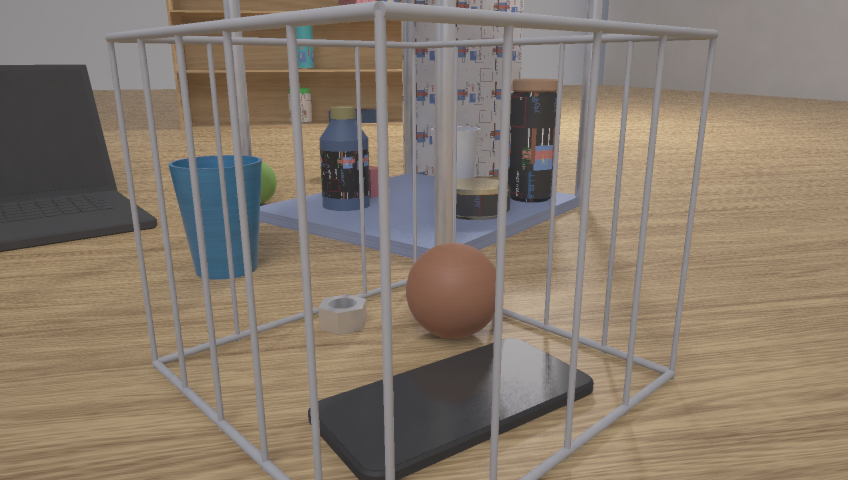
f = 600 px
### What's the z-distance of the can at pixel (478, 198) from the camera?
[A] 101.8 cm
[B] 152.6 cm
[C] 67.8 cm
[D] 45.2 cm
[C]

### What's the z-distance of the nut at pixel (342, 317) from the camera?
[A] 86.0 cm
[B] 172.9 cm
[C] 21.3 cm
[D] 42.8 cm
[D]

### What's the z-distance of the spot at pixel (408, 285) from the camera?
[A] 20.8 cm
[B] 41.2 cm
[B]

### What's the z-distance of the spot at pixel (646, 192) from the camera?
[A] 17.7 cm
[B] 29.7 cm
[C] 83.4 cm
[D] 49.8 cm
[B]

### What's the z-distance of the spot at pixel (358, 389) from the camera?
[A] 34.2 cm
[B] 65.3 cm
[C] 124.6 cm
[A]

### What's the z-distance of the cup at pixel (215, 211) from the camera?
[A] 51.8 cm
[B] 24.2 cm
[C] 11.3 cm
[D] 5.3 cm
[A]

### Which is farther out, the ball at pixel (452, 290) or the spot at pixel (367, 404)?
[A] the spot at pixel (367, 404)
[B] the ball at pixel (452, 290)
[B]

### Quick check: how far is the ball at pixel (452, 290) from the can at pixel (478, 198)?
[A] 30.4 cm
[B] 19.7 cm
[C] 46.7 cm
[A]

